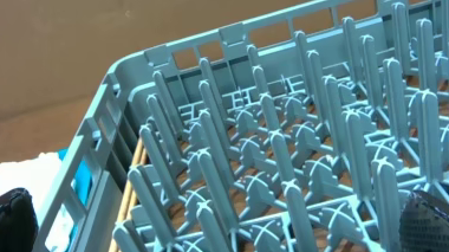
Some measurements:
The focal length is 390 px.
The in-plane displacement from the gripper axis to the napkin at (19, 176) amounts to 19.6 centimetres to the left and 18.2 centimetres down.
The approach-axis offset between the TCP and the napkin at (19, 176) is 22.5 centimetres.
